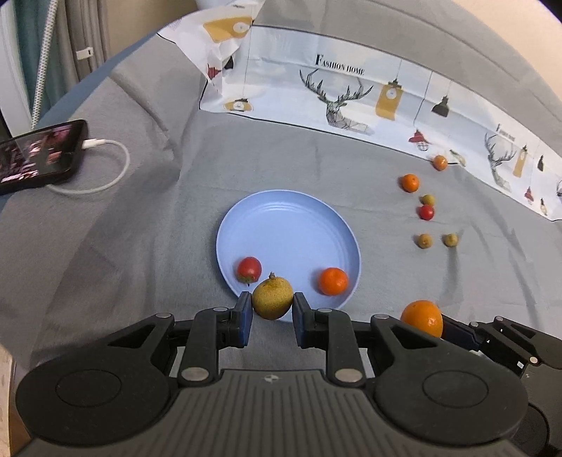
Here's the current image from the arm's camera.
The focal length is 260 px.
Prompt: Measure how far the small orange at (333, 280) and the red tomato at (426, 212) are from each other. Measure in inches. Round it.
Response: 11

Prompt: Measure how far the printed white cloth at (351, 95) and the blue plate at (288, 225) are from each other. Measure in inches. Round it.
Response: 18

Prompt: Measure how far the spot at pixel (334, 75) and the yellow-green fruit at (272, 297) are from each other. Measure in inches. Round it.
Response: 25

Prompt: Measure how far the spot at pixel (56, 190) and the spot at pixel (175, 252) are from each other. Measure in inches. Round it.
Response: 7

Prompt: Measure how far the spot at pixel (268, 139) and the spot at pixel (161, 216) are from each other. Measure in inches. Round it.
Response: 10

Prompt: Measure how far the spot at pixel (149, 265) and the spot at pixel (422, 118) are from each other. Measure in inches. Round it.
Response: 30

